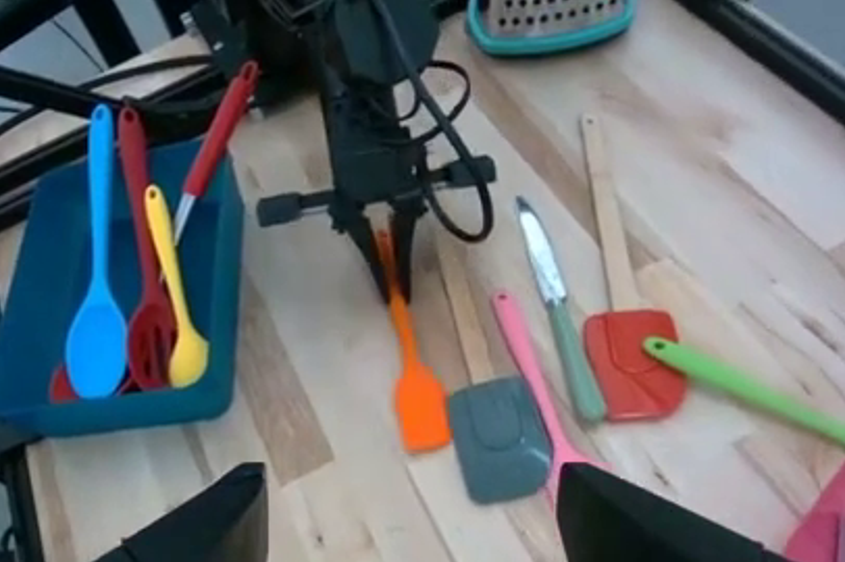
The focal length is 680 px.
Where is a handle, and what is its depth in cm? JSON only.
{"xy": [232, 111], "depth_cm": 57.4}
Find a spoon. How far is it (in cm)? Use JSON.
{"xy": [152, 327], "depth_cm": 55.2}
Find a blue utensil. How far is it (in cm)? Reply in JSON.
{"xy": [96, 331], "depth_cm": 55.6}
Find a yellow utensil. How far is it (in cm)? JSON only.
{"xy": [184, 356], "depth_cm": 53.8}
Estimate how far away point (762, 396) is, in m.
0.45
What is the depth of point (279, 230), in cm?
61.6
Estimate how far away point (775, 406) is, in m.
0.44
